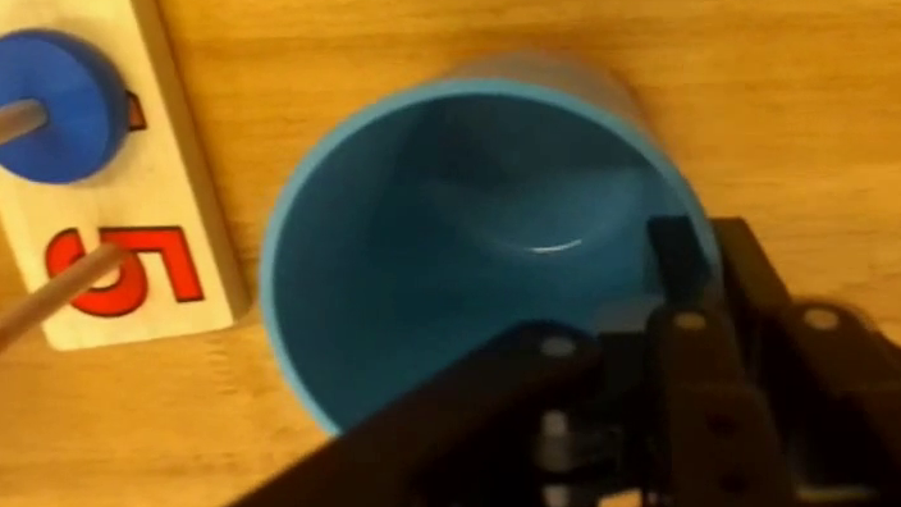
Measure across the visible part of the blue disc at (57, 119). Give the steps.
True span ~ 3.8 cm
Opposite edges: (7, 34), (91, 176)
Apparent span = sqrt((91 - 7)**2 + (176 - 34)**2) = 165 px
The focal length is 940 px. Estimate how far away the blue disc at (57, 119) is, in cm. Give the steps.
Depth = focal length * true span / apparent span = 940 * 3.8 / 165 = 21.6 cm
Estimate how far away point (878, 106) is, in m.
0.221
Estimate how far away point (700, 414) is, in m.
0.099
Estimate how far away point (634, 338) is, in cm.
13.2
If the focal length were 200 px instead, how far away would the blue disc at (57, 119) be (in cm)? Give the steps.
Depth = focal length * true span / apparent span = 200 * 3.8 / 165 = 4.6 cm
